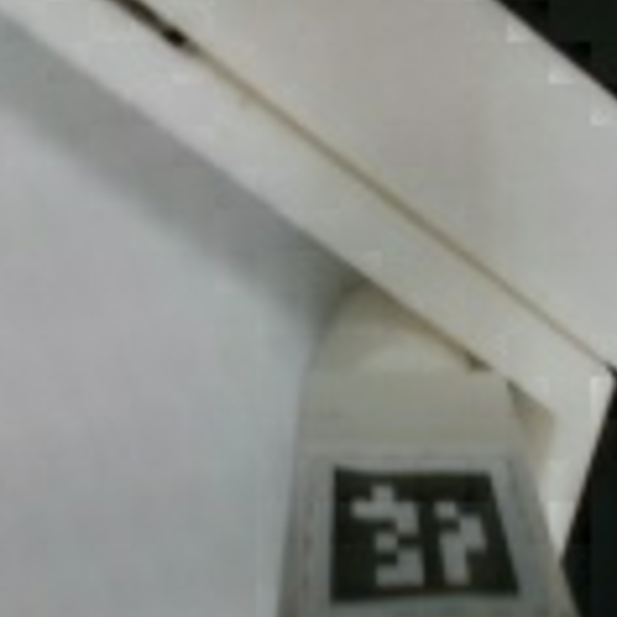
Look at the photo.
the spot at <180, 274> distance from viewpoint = 15.1 cm.
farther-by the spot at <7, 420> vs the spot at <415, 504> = 6.0 cm.
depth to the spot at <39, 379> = 15.6 cm.
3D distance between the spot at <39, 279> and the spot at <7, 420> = 1.7 cm.
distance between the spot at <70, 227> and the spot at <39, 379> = 1.7 cm.
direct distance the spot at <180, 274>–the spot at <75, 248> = 1.8 cm.
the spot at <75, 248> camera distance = 15.1 cm.
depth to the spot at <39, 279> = 15.3 cm.
